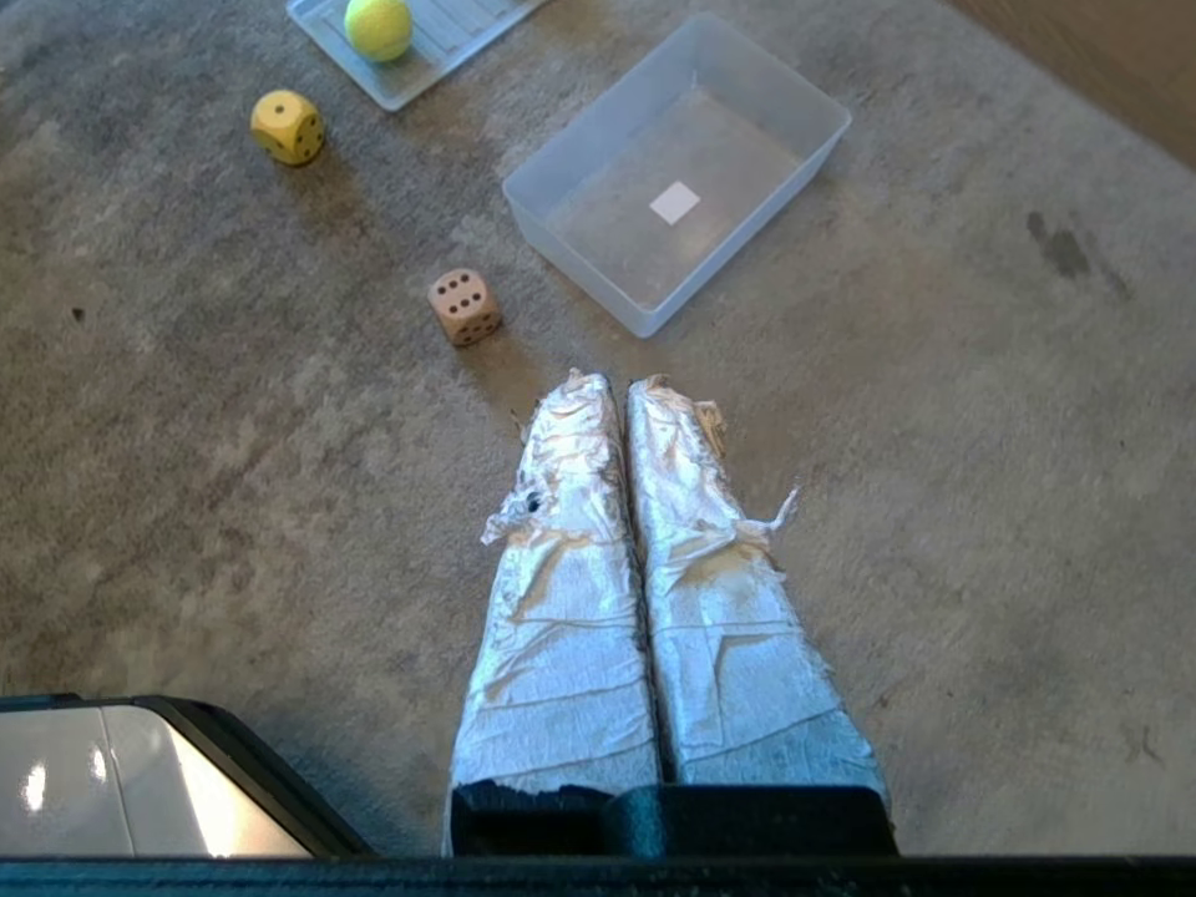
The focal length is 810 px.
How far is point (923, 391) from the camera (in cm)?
69.4
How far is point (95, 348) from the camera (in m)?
0.740
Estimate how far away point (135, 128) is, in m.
0.809
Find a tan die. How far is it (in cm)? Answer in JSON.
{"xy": [466, 305], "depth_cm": 68.0}
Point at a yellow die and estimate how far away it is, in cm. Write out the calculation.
Location: (289, 128)
Edge pixels: (266, 149), (312, 104)
Span in pixels = √((312 − 266)² + (149 − 104)²) = 64 px
Actual span ≈ 6.1 cm
Depth = focal length × actual span ÷ span in pixels = 810 × 6.1 ÷ 64 = 77.2 cm
